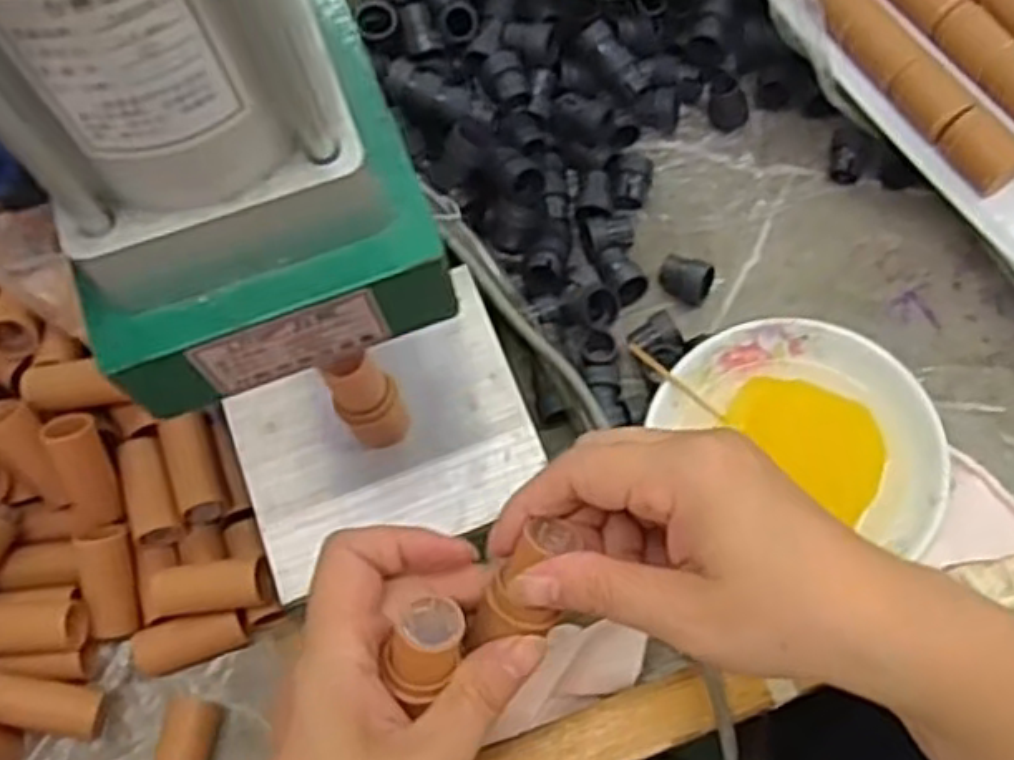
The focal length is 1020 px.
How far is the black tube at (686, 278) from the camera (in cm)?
51.0
